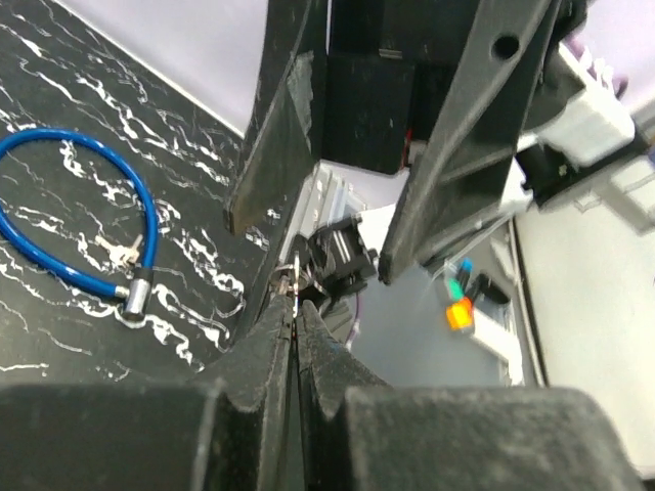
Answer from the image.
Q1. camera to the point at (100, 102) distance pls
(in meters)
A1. around 0.581 m

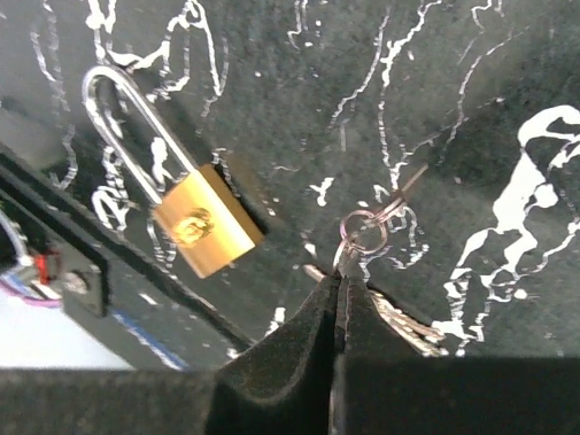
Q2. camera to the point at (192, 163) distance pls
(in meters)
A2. around 0.248 m

